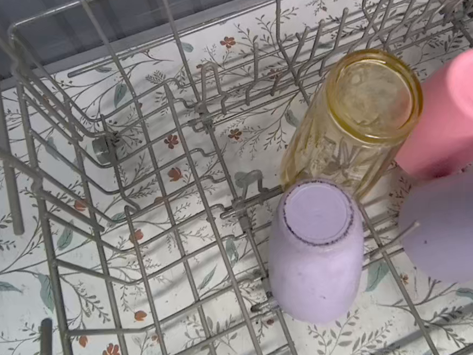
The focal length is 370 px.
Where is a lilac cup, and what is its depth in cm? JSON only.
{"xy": [316, 250], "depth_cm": 22.4}
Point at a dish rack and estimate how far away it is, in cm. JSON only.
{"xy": [145, 136], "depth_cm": 40.3}
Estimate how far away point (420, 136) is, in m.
0.31
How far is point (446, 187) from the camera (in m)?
0.28
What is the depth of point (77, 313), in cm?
36.2
